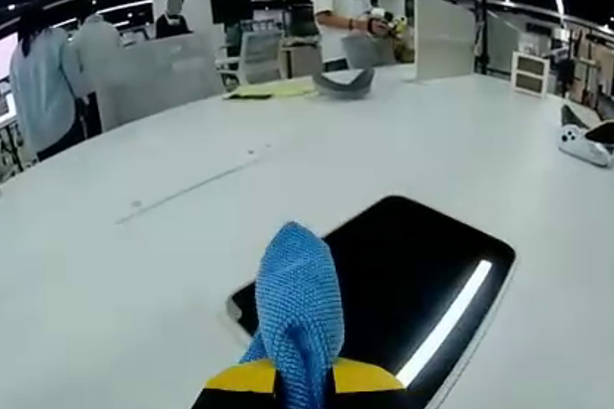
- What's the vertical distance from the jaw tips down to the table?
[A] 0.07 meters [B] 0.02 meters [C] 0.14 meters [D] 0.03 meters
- [A] 0.07 meters
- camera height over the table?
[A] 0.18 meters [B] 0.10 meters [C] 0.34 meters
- [A] 0.18 meters
